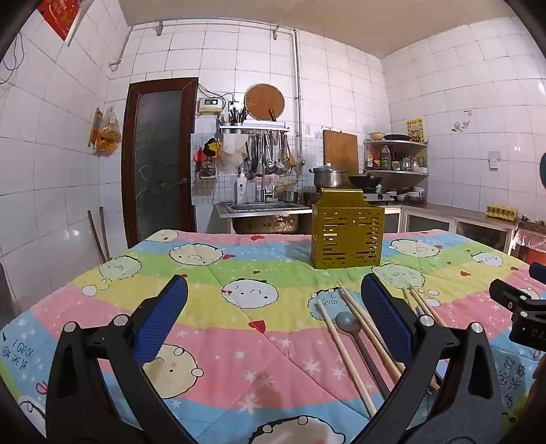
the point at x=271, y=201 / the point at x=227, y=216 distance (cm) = 65.0
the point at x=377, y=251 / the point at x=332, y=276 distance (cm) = 12.7
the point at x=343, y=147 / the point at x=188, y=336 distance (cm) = 212.7
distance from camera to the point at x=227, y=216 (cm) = 115.9
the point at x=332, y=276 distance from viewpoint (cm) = 37.9
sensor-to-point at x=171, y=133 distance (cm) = 150.5
